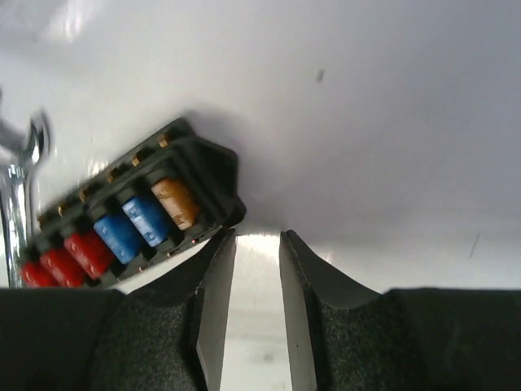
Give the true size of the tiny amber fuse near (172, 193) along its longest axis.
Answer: 2.2 cm
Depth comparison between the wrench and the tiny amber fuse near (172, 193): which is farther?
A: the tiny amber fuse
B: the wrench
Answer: B
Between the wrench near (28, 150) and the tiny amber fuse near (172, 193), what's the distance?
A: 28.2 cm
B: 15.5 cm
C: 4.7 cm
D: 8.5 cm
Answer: D
